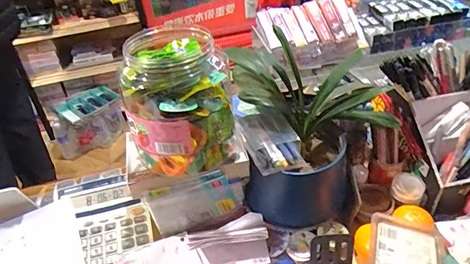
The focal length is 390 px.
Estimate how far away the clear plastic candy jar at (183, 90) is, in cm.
56.9
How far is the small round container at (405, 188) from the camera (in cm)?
65.8
